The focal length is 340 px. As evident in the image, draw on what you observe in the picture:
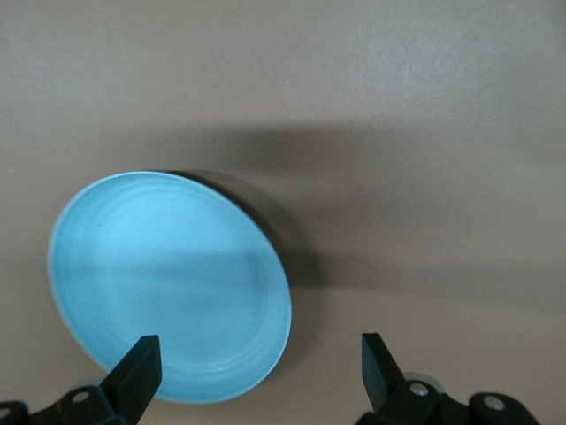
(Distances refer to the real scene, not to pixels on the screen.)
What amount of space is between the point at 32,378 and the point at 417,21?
47.0cm

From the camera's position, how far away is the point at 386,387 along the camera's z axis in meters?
0.113

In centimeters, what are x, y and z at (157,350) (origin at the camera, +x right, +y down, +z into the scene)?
(-5.6, 5.9, 14.8)

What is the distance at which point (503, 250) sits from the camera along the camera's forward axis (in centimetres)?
22.9

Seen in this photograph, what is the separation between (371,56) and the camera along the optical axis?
0.692 ft

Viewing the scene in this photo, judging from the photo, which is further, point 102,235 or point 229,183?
point 102,235

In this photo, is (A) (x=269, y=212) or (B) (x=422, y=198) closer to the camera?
(B) (x=422, y=198)

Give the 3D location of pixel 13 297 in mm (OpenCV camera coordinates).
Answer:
(-261, 80, 325)

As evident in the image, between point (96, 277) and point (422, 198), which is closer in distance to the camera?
point (422, 198)

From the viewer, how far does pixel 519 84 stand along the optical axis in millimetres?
200

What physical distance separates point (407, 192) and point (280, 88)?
0.359 ft

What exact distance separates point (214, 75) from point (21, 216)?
0.216 meters

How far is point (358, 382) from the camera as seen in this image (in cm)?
28.2

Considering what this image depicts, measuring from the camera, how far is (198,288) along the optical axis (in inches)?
11.08

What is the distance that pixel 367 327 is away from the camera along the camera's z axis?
0.870 feet

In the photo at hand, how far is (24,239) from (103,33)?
7.69 inches

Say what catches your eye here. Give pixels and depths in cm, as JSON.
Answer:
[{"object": "blue plate", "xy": [167, 283], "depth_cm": 28.6}]

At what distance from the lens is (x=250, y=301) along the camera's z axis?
27.5 centimetres
